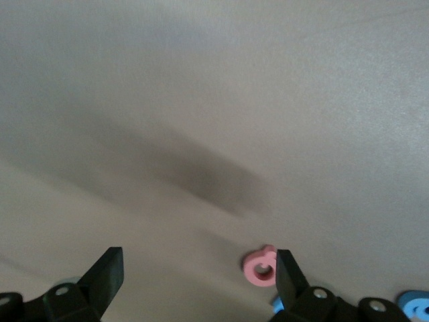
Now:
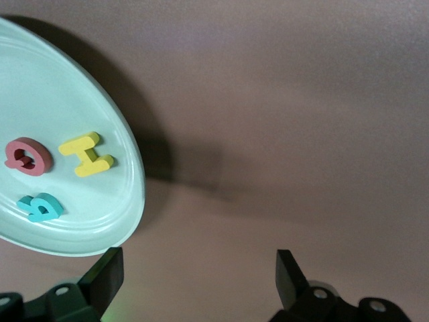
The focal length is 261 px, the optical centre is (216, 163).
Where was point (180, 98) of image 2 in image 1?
out of view
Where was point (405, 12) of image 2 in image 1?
out of view
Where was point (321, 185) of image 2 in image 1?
[63, 16]
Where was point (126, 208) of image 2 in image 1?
out of view
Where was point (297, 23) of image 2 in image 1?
out of view
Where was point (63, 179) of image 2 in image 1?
out of view
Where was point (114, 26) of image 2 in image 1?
out of view
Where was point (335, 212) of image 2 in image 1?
[82, 63]
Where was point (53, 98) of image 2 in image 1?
out of view
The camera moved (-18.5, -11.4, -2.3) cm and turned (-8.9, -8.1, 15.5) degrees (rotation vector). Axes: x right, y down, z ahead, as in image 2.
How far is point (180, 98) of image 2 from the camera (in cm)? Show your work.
Same point in image 1: out of view, so can't triangulate
Estimated depth: about 17.5 cm
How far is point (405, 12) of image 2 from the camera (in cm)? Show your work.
Same point in image 1: out of view, so can't triangulate
Estimated depth: about 13.5 cm
